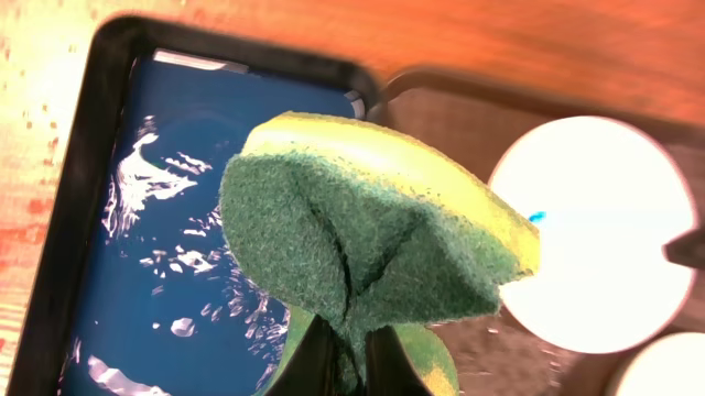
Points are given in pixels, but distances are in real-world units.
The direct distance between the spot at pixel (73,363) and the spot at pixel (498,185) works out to 33 centimeters.
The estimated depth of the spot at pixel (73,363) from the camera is 24 centimeters.
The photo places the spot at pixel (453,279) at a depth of 7 centimeters.
